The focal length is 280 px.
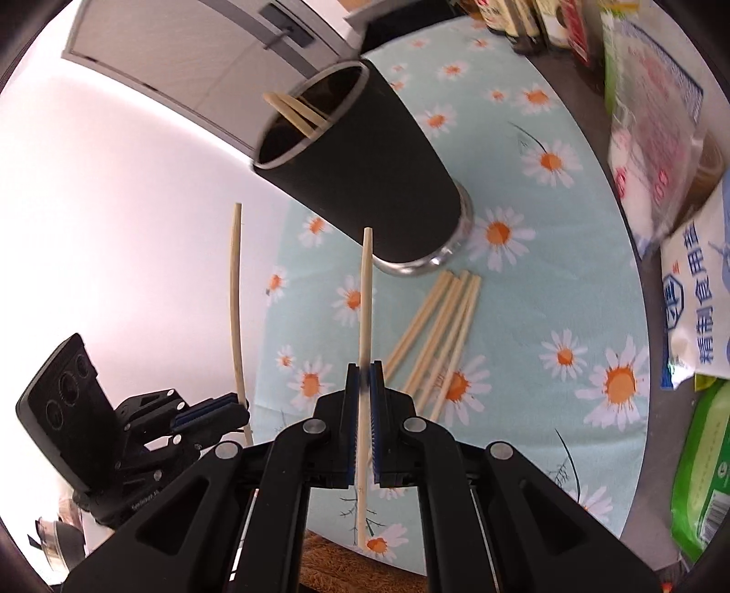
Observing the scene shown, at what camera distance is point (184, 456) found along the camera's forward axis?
4.85 inches

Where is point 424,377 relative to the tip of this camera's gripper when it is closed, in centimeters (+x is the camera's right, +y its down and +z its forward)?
(5.1, 2.6, 9.7)

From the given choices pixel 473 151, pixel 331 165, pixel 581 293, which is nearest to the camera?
pixel 331 165

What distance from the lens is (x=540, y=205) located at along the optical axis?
7.89 inches

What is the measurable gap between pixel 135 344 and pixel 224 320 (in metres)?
0.54

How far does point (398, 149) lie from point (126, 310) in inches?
55.15

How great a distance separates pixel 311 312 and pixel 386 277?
0.10m

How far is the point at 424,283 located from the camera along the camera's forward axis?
251 millimetres

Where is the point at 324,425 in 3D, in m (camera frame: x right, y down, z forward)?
(-0.012, 0.038, 0.081)

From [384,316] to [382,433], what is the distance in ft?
0.62

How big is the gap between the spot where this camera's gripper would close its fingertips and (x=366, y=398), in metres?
0.01

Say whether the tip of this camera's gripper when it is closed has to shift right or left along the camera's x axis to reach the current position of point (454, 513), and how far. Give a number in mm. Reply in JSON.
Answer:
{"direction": "right", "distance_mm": 19}

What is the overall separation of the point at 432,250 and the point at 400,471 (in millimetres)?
201

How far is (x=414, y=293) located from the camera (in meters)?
0.25

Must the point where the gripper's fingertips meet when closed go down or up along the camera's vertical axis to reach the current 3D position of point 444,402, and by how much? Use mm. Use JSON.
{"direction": "down", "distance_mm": 44}

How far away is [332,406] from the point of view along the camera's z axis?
3.74 inches

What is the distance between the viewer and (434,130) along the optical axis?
0.29m

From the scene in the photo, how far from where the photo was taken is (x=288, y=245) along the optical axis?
1.281ft

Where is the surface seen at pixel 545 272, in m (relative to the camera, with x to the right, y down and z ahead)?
(0.146, -0.024, 0.188)

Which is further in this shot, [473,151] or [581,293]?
[473,151]

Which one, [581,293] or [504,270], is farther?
[504,270]

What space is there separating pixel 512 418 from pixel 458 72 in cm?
45.2

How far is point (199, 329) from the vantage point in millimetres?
1301

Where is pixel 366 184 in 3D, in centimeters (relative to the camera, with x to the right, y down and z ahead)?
(0.2, -7.2, 16.0)

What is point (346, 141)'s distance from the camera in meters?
0.13

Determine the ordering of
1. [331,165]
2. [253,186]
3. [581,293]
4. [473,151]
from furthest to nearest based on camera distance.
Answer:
[253,186]
[473,151]
[581,293]
[331,165]
